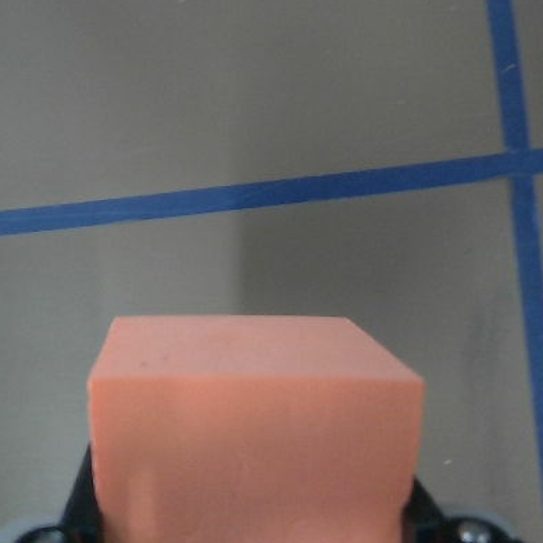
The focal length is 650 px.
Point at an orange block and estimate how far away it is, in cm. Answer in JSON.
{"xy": [256, 439], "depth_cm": 11.9}
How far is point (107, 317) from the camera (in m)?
0.258
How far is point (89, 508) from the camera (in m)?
0.119
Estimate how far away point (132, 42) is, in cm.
25.6
